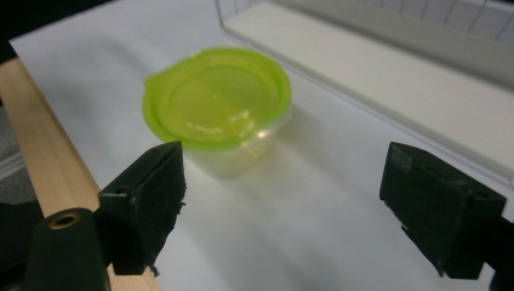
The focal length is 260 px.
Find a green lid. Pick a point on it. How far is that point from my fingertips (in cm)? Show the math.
Where the fingertips would meet: pixel (277, 160), depth: about 11.2 cm
Green lid: pixel (216, 100), depth: about 19.7 cm
Ahead = object depth - fingertip depth = 19.7 - 11.2 = 8.5 cm
Right of the fingertips: about -3.9 cm
Down from the fingertips: about -4.0 cm
Distance = sqrt(ahead^2 + right^2 + down^2) = sqrt(8.5^2 + (-3.9)^2 + (-4.0)^2) = 10.2 cm
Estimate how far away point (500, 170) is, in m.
0.19
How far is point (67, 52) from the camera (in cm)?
36.3
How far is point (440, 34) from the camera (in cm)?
28.7
